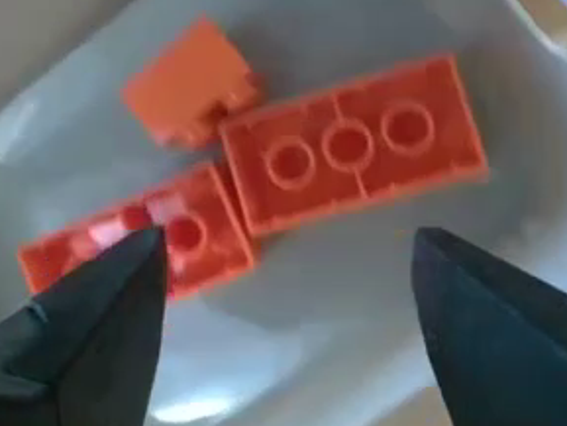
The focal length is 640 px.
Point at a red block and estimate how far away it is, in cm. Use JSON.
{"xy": [187, 205], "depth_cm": 17.7}
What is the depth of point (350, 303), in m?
0.191
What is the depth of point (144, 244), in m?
0.095
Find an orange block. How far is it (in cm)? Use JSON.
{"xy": [336, 152], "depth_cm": 17.1}
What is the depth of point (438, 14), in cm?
18.7
